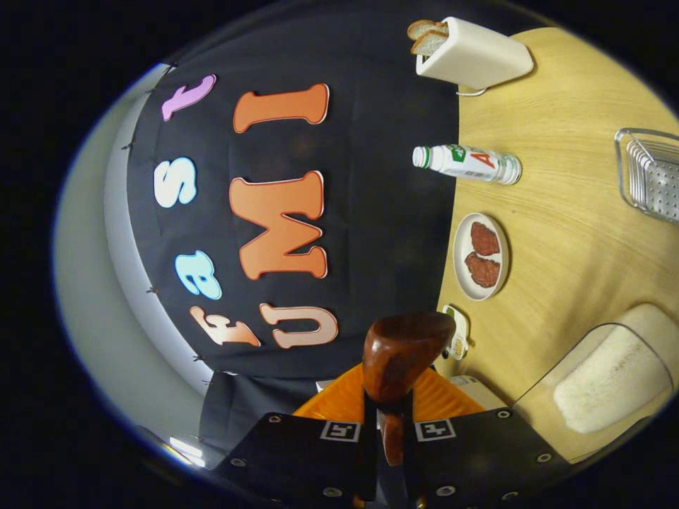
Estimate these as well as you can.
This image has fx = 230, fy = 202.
Given the white bottle at x=468, y=162 and the wooden table at x=567, y=233, the farther one from the lens is the white bottle.
In terms of distance to the camera, between the spot at pixel x=403, y=281 and the wooden spoon at x=401, y=350 the larger belongs to the spot at pixel x=403, y=281.
The spot at pixel x=208, y=324 is at a depth of 96.5 cm.
From where the picture was taken, the spot at pixel x=225, y=373 is about 119.3 cm away.
The estimated depth of the spot at pixel x=362, y=131 from the camera is 56.0 cm.
The nearer to the camera, of the spot at pixel x=353, y=210 and the spot at pixel x=357, y=307, is the spot at pixel x=353, y=210.
A string stretched from the wooden spoon at x=401, y=350 to the white bottle at x=468, y=162 would measure 34.2 cm.
